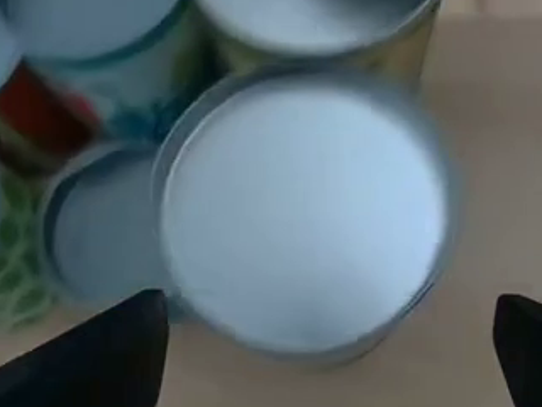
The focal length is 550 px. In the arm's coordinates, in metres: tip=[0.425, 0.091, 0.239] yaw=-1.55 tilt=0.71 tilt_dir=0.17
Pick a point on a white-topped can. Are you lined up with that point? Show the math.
White-topped can: at (304, 214)
Going straight down, the gripper lands at: (345, 326)
Error right in the picture ≈ -0.008 m
Error up in the picture ≈ 0.023 m
Picture right, in the arm's axes = (cos(yaw), sin(yaw)) = (cos(-1.55), sin(-1.55)) = (0.021, -1.000)
Picture up, in the arm's axes = (-sin(yaw), cos(yaw)) = (1.000, 0.021)
Move = error right · picture right + error up · picture up = -0.008 · (0.021, -1.000) + 0.023 · (1.000, 0.021) = (0.023, 0.008) m
New position = tip + move = (0.425, 0.091) + (0.023, 0.008) = (0.448, 0.099) m
Length of the move = √(0.023² + 0.008²) = 0.024 m
Lined up (within 0.02 m)? 0.024 ≥ 0.02, so no
